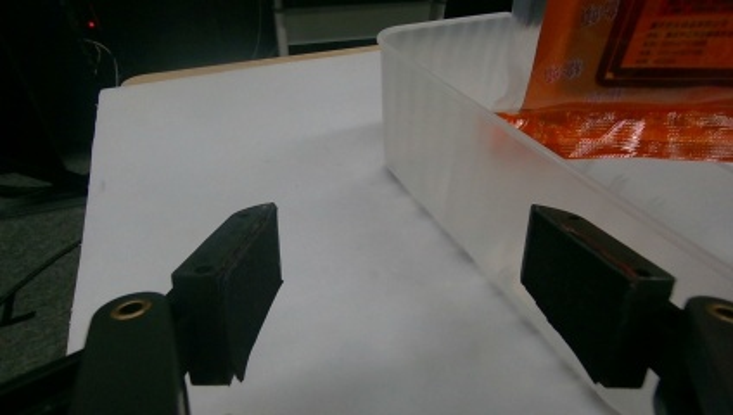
[request] How far away from the viewer does point (104, 51) sit? No need to be exact.
[reply] 1.50 m
[request] Which of point (108, 217) and point (346, 332) is at the front, depth-wise?
[reply] point (346, 332)
[request] From the camera, how far is point (612, 208)? No need to be exact.
[reply] 0.12 m
[request] Based on this photo, what's the distance between point (612, 208) and point (108, 217)? No need to be exact.
[reply] 0.27 m
[request] Find the distance between point (114, 31) and the camera. No need to be exact.
[reply] 1.62 m
[request] Compare the depth of point (673, 135) and point (498, 87); which is closer to the camera?
[reply] point (673, 135)
[request] Distance, point (114, 31) to point (104, 51)? No need to be exact.
[reply] 0.18 m
